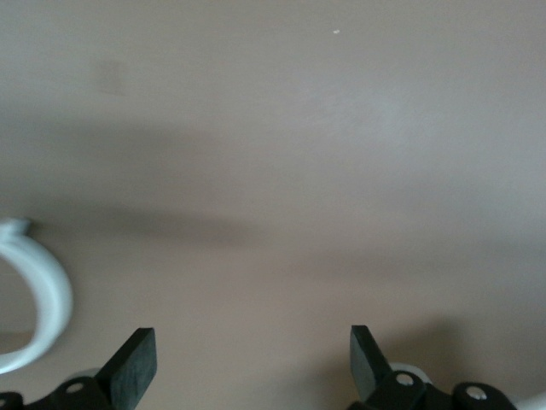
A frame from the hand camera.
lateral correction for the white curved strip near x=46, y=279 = left
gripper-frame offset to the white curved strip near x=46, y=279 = left by 22.4 cm; down by 2.5 cm; forward by 16.9 cm
